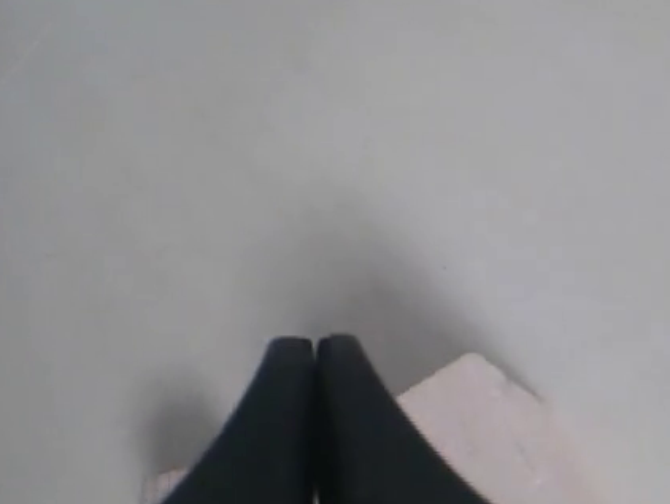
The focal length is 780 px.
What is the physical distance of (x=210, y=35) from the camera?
0.593 metres

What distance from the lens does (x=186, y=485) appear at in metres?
0.079

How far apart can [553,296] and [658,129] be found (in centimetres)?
9.0

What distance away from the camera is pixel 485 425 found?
267mm

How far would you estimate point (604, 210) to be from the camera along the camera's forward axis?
357mm

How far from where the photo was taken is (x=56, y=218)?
0.606 m

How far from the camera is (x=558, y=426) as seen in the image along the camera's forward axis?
332mm

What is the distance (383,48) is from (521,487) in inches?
11.82

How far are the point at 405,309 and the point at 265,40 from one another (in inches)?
9.93

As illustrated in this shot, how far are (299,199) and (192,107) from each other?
0.494 ft

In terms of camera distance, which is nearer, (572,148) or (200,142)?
(572,148)

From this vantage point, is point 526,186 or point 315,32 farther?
point 315,32

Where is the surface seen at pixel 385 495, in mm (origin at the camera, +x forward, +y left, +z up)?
(77, -5, -23)

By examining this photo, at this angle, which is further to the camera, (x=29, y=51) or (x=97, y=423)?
(x=29, y=51)

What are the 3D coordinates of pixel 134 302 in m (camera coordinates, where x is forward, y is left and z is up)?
(0.513, 0.131, -0.033)

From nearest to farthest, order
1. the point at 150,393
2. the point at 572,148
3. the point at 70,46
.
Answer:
the point at 572,148 < the point at 150,393 < the point at 70,46

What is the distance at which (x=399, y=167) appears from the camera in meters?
0.433

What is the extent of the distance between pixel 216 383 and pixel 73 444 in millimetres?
113

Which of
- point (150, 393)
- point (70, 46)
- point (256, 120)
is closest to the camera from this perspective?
point (150, 393)

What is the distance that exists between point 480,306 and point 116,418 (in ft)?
0.777

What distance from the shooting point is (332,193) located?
45.3 cm

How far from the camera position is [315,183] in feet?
1.524

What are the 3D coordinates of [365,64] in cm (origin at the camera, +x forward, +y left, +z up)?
(48.2, -2.0, 11.7)
